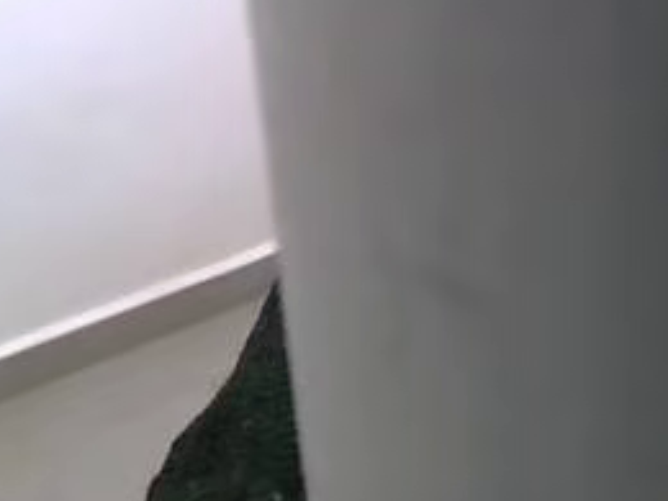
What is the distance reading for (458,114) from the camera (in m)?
0.05

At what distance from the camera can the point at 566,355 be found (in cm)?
5.4

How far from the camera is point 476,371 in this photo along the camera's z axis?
0.189 feet

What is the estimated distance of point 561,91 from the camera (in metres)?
0.05

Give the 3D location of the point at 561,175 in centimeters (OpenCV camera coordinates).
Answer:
(1.1, -0.4, 5.0)

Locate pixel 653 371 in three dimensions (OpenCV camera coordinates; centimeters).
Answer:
(1.7, 0.6, 5.3)

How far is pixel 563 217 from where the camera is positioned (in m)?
0.05

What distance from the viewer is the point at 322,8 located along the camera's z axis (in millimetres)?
56

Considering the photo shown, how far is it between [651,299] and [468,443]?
1.5 cm

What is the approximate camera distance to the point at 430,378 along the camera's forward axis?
60 millimetres

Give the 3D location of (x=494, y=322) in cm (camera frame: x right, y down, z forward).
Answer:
(0.9, 0.4, 5.6)

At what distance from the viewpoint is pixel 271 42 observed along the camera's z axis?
6.1 centimetres

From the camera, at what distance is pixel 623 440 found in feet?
0.18
